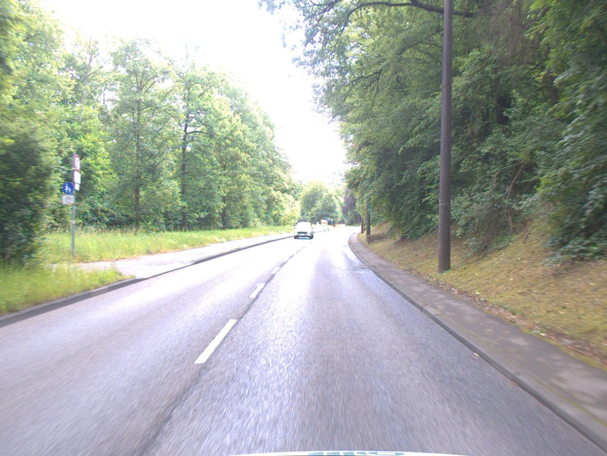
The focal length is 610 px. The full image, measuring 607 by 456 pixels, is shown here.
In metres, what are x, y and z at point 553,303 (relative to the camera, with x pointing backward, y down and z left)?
(-9.44, 1.13, -3.89)

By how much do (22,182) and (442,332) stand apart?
981 cm

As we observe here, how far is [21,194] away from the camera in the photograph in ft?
46.5

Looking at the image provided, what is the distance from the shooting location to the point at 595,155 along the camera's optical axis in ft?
35.9

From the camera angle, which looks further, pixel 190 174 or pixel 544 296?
pixel 190 174

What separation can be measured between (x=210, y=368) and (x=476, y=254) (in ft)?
39.1

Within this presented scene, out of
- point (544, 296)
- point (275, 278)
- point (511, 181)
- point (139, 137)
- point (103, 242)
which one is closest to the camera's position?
point (544, 296)

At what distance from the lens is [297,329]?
9.09m

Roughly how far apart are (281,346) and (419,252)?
16.1 m

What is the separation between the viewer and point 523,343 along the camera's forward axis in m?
7.46

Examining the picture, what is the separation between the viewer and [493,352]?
7.09 meters

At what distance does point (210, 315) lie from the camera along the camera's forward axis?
411 inches

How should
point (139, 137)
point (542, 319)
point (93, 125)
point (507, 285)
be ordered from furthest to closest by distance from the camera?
point (93, 125), point (139, 137), point (507, 285), point (542, 319)

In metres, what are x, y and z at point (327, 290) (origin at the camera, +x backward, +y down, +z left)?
(-14.62, 1.41, -0.59)

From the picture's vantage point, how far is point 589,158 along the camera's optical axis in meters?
11.0

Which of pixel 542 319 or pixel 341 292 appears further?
pixel 341 292

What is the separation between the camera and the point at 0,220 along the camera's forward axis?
13509 mm

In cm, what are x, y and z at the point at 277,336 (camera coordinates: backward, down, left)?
(-850, 143, 36)

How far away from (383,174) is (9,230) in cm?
1846

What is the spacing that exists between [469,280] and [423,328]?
500cm

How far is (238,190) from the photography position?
236 feet

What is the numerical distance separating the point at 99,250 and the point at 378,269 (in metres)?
10.5
